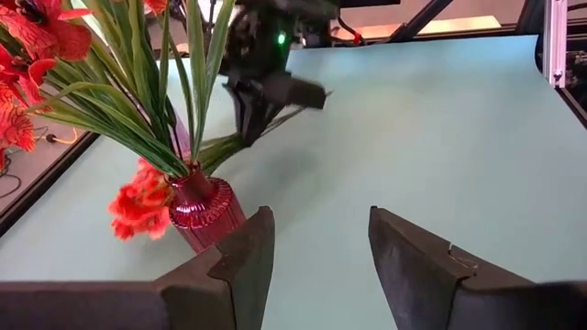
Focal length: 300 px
[INFO] the red vase at <206, 214> left-right relation to gripper: Left
[INFO] the red vase at <206, 214> along-axis distance ahead of gripper: 12.5 cm
